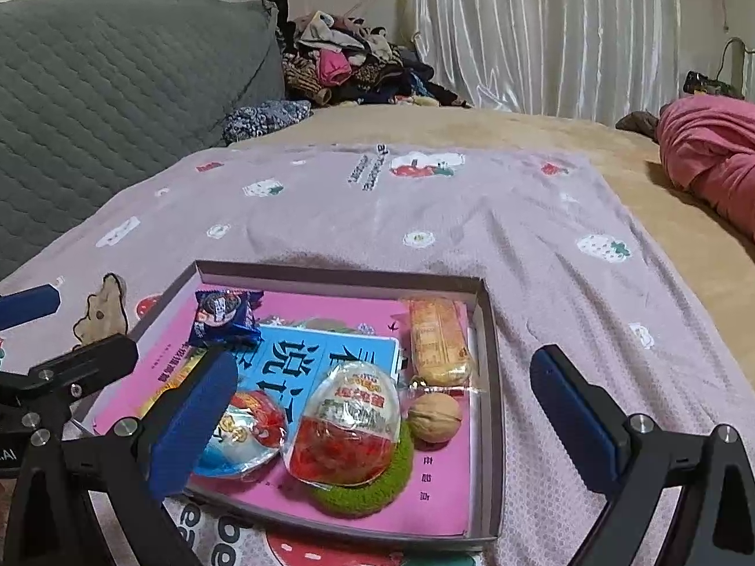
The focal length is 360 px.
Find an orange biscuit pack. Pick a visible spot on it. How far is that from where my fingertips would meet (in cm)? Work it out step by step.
Where the fingertips would meet: pixel (389, 344), depth ~ 12.9 cm
Orange biscuit pack: pixel (439, 343), depth ~ 25.1 cm
Ahead = object depth - fingertip depth = 25.1 - 12.9 = 12.2 cm
Right of the fingertips ~ 3.8 cm
Down from the fingertips ~ 3.4 cm
Distance = sqrt(ahead**2 + right**2 + down**2) = sqrt(12.2**2 + 3.8**2 + 3.4**2) = 13.2 cm
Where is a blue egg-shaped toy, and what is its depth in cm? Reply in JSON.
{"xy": [242, 435], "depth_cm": 16.7}
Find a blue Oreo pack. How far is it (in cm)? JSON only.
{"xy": [225, 314], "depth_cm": 28.5}
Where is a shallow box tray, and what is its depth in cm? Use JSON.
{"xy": [491, 398], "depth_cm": 22.1}
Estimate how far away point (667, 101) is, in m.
2.005
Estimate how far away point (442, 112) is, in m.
1.274
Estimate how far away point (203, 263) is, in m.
0.355
